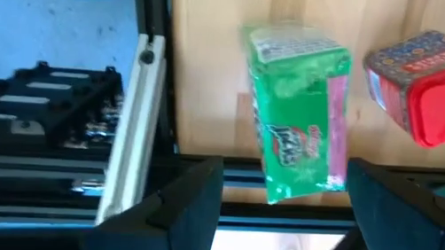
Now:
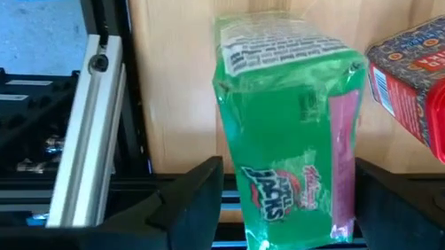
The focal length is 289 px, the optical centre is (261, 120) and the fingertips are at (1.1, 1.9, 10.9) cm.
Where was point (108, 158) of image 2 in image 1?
[150, 138]
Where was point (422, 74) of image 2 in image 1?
[406, 74]
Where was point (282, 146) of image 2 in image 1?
[295, 111]
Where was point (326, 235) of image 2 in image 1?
[325, 181]
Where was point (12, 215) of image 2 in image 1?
[59, 185]
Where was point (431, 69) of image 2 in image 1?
[414, 71]
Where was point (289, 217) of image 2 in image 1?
[299, 164]
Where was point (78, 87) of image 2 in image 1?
[130, 76]
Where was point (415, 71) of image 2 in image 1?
[401, 72]
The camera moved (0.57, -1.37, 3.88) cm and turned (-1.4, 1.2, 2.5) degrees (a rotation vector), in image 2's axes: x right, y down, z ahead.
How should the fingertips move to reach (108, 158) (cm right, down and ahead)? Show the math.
Same point in image 1: (150, 138)
Lens distortion: small
With the camera's turn undone = (150, 138) rotated by (1.4, -1.2, -2.5) degrees = (144, 136)
Shift in x = 144 - 108 = 36 px
Pixels from centre = 144 - 261 = -117 px
Depth = (focal length * move right - pixels from centre * move ahead) / shift = (289 * 0.57 - (-117) * 3.88) / 36 = (164.73 - (-453.96)) / 36 = 618.69 / 36 = 17.2 cm
Right of the camera = (x - centre x) * depth / focal length = (108 - 261) * 17.2 / 289 = -9.1 cm
Down from the camera = (y - centre y) * depth / focal length = (158 - 120) * 17.2 / 289 = 2.3 cm
From the fingertips = (right, down, depth) - fingertips = (-9.1, 2.3, 17.2) - (1.1, 1.9, 10.9) = (-10.2, 0.4, 6.3) cm
If I closed now, would that point be between the fingertips? no
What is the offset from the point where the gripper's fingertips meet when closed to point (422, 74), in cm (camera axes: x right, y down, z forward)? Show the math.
Same point in image 1: (406, 74)
Lens distortion: small
With the camera's turn undone = (406, 74) rotated by (1.4, -1.2, -2.5) degrees = (397, 61)
Shift in x = 397 - 422 = -25 px
Pixels from centre = 397 - 261 = 136 px
Depth = (focal length * move right - pixels from centre * move ahead) / shift = (289 * 0.57 - 136 * 3.88) / (-25) = (164.73 - 527.68) / (-25) = -362.95 / (-25) = 14.5 cm
Right of the camera ≈ 8.2 cm
Down from the camera ≈ -2.4 cm
From the fingertips = (right, down, depth) - fingertips = (8.2, -2.4, 14.5) - (1.1, 1.9, 10.9) = (7.1, -4.3, 3.6) cm
If I closed now, would that point be between the fingertips? no
